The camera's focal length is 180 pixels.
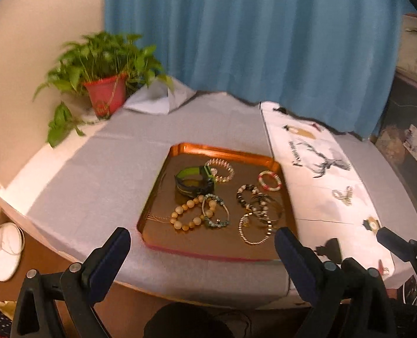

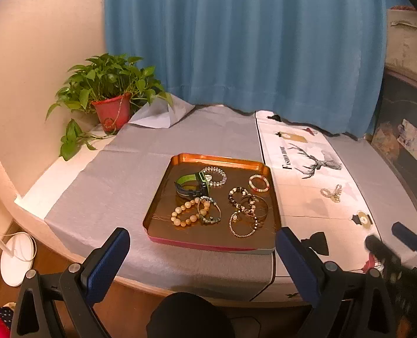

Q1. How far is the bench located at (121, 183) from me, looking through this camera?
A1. 40.2 cm

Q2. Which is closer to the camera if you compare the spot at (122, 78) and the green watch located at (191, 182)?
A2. the green watch located at (191, 182)

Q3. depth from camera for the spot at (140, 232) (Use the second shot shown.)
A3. 30.1 cm

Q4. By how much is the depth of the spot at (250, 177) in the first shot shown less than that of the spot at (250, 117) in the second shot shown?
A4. 38.0 cm

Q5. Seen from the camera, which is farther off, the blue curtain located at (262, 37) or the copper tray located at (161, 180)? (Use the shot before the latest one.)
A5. the blue curtain

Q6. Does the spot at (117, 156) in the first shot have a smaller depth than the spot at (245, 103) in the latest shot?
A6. yep

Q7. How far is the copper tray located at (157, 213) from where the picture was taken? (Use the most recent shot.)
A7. 34.1 cm

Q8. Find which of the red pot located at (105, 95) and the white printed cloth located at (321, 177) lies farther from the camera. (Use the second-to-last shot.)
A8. the red pot

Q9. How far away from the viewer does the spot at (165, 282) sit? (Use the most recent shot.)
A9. 28.7 cm

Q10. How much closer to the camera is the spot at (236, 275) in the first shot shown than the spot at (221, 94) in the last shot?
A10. 54.2 cm

